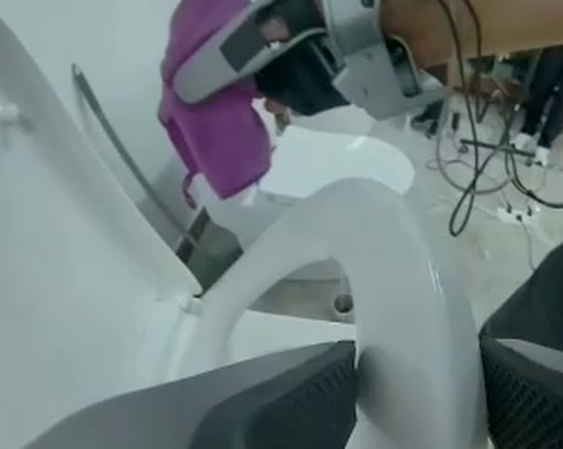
How far into the scene is the spot at pixel <157, 142>, counting from the camera? Roughly is fine. Don't use digits.
ninety-five centimetres
depth of the spot at pixel <237, 105>
Roughly is fine. Don't use digits.
twenty centimetres
depth from camera for the spot at pixel <230, 187>
Roughly is fine. Don't use digits.
twenty-three centimetres
What is the depth value of the spot at pixel <185, 334>? Roughly is fine. Don't use digits.
forty-nine centimetres
What's the distance from my viewpoint to the spot at pixel <151, 258>? Roughly is fine. Don't use digits.
forty-nine centimetres
